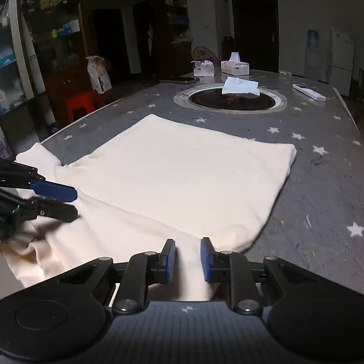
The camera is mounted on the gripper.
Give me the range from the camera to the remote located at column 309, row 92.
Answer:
533 millimetres
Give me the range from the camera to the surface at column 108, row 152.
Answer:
316 millimetres
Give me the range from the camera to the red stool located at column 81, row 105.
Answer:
1781 millimetres
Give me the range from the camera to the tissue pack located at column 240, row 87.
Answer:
597 millimetres
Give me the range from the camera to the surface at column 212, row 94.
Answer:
562 millimetres
